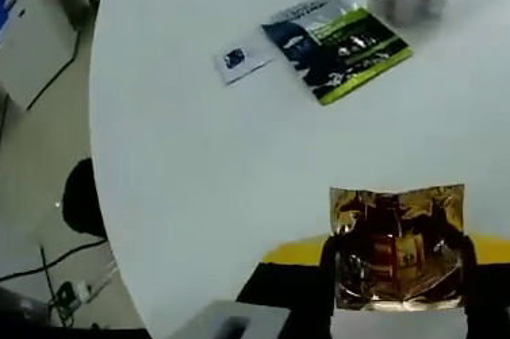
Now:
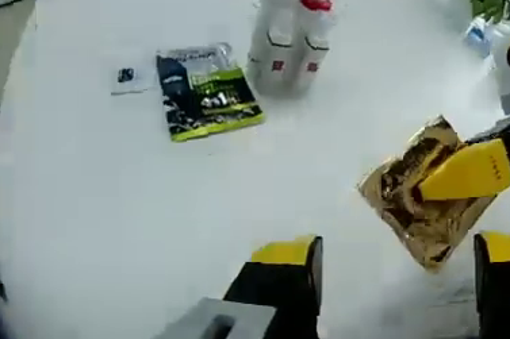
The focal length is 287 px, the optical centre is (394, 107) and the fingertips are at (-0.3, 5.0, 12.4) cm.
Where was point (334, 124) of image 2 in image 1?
[483, 38]
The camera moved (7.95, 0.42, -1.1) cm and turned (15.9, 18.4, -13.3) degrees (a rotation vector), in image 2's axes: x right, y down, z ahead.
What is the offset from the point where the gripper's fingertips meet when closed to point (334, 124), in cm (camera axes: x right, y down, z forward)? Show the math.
Same point in image 1: (483, 38)
Lens distortion: too large to triangulate
Estimated depth: about 37.5 cm
Right of the camera: about -8.0 cm
Down from the camera: about 2.3 cm
From the fingertips = (right, down, depth) - fingertips = (-8.0, 2.3, 37.5) - (-0.3, 5.0, 12.4) = (-7.7, -2.7, 25.1) cm
Is that point where the fingertips would close? no
